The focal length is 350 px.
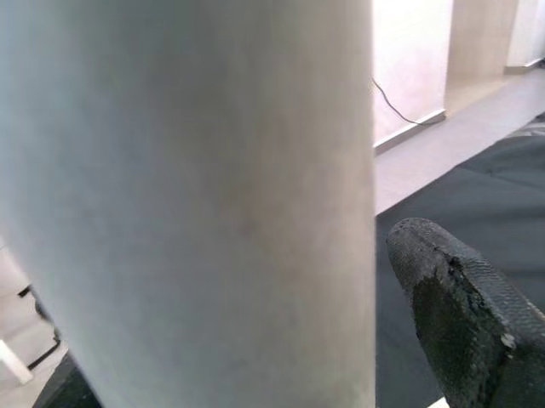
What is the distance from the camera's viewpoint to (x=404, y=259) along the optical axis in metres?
0.088

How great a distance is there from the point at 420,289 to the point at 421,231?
0.053 ft

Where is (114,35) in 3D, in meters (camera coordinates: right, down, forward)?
(-0.019, -0.021, 0.041)

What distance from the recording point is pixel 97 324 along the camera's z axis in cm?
5.7

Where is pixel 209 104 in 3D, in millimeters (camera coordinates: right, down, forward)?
(-8, -13, 44)

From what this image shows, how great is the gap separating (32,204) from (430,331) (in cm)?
7.8

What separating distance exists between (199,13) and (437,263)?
6.5 centimetres

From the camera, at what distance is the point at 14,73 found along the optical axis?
0.043 meters

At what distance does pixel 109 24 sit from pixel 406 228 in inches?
3.24

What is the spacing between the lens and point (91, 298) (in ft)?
0.178

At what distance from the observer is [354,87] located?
0.051 metres

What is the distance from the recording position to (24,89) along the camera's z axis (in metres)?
0.043

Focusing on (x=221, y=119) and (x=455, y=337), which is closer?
(x=221, y=119)

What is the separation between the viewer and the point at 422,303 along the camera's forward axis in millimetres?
76

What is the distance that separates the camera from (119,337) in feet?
0.187

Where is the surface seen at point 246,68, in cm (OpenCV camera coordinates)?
(-0.3, -1.8, 4.4)

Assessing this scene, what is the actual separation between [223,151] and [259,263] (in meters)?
0.018

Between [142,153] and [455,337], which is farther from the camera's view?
[455,337]

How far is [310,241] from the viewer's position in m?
0.054

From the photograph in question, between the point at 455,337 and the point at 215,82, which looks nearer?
the point at 215,82
